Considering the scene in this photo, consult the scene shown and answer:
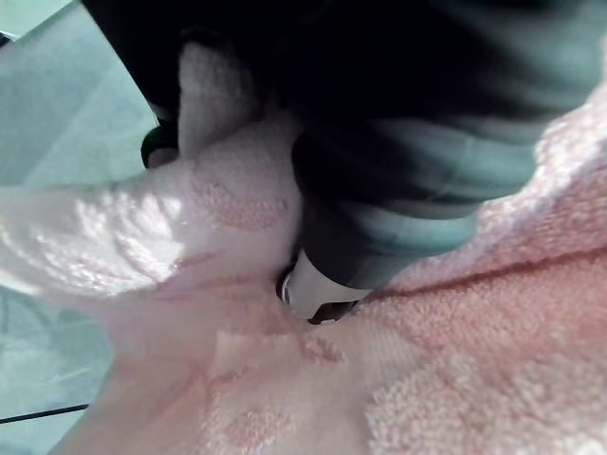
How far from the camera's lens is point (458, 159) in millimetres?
67

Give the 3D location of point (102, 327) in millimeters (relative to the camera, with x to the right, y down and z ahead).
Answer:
(-116, 50, 161)

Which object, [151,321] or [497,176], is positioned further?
[151,321]

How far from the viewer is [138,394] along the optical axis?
0.166 meters

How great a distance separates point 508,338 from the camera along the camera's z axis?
114 mm

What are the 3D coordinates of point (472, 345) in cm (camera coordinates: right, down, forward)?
(6.8, 4.4, 11.8)

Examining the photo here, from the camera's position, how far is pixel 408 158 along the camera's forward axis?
6.5 cm

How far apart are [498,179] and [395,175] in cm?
3.2

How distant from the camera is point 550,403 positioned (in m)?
0.097

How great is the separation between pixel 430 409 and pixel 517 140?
0.102 m

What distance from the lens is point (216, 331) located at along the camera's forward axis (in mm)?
167

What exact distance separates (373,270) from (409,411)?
0.074m

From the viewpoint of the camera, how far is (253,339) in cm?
16.8

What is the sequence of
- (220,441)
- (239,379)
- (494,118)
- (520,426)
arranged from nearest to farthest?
(494,118) < (520,426) < (220,441) < (239,379)

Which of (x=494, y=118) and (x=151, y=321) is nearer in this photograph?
(x=494, y=118)

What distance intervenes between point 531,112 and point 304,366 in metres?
0.137

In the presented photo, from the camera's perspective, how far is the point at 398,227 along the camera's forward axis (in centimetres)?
7.2

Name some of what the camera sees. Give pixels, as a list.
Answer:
- pink cloth [455, 359]
